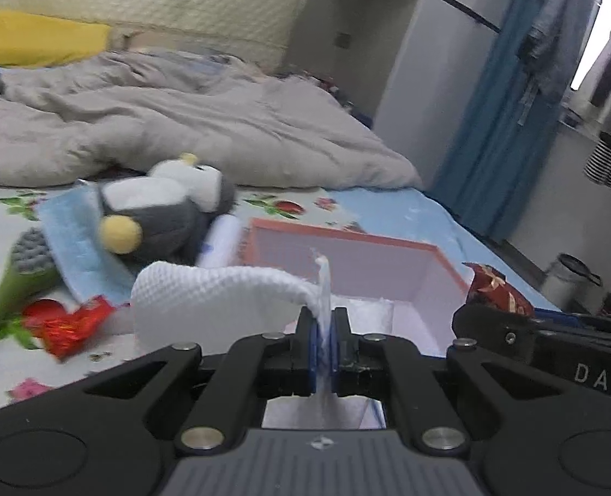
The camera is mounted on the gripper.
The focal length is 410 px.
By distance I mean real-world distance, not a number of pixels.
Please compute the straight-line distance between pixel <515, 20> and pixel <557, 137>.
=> That's roughly 0.78m.
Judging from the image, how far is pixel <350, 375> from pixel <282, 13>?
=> ~2.24m
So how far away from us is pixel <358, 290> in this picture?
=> The camera is 0.66m from pixel <358, 290>.
